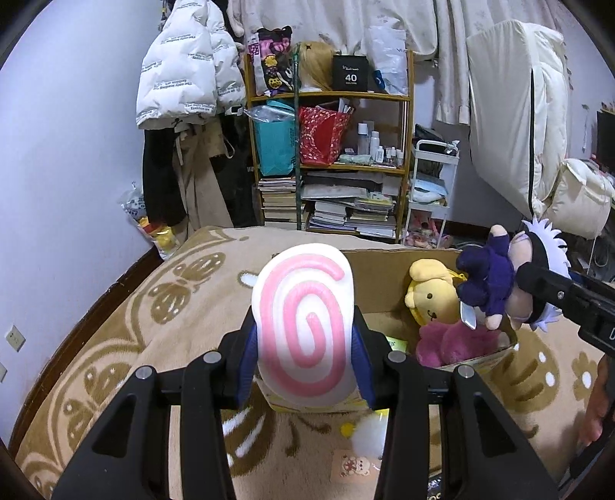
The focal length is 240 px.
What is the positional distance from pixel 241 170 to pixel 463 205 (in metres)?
1.262

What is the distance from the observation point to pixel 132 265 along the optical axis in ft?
3.305

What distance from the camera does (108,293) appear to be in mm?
854

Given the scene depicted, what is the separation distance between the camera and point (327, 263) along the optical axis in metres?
0.106

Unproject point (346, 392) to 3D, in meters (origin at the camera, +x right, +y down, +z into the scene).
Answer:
(0.020, 0.066, 0.095)

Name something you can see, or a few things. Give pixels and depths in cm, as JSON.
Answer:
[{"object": "yellow plush", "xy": [430, 296], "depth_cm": 24.5}, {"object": "beige patterned blanket", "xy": [153, 327], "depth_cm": 31.8}, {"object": "pink-and-white spiral cushion", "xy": [305, 319], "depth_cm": 10.1}, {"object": "cluttered shelf", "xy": [330, 154], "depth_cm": 94.9}, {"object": "open cardboard box", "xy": [384, 265], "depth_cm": 26.7}, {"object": "pink plush", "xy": [453, 342], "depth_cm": 18.7}]

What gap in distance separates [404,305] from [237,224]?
102.2cm

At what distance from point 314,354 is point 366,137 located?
1.053 m

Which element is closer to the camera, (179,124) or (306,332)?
(306,332)

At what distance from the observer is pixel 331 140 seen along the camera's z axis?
912 mm

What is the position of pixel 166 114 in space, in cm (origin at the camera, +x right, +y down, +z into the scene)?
(-44.4, -43.8, 57.4)

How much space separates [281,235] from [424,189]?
741 mm

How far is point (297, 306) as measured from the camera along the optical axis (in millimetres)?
102

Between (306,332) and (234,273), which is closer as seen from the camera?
(306,332)

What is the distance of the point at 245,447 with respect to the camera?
18.0 cm

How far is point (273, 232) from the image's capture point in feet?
1.755

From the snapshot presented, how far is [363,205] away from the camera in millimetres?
1063

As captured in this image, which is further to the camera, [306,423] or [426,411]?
[306,423]
